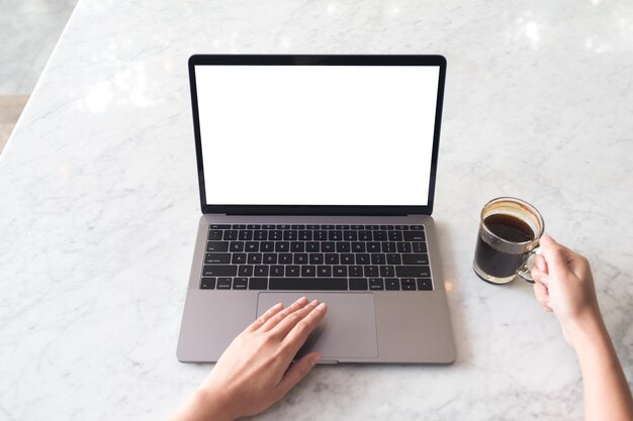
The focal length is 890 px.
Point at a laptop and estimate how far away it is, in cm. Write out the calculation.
Location: (320, 203)
Edges: (295, 55), (341, 360)
Span in the image = sqrt((341 - 295)**2 + (360 - 55)**2) = 308 px
Actual span ~ 37.4 cm
Distance = focal length * actual span / span in the image = 890 * 37.4 / 308 = 108.1 cm
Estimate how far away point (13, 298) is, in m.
1.09
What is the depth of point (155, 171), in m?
1.24
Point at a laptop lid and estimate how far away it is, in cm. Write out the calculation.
Location: (317, 133)
Edges: (195, 131), (438, 135)
Span in the image = sqrt((438 - 195)**2 + (135 - 131)**2) = 243 px
Actual span ~ 29.4 cm
Distance = focal length * actual span / span in the image = 890 * 29.4 / 243 = 107.7 cm
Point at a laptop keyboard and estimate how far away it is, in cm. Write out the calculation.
Location: (315, 258)
Edges: (204, 258), (427, 258)
Span in the image = 427 - 204 = 223 px
Actual span ~ 27.3 cm
Distance = focal length * actual span / span in the image = 890 * 27.3 / 223 = 109.0 cm
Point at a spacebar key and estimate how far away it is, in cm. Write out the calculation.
Location: (307, 284)
Edges: (268, 284), (346, 284)
Span in the image = 346 - 268 = 78 px
Actual span ~ 9.4 cm
Distance = focal length * actual span / span in the image = 890 * 9.4 / 78 = 107.3 cm
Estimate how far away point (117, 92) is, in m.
1.36
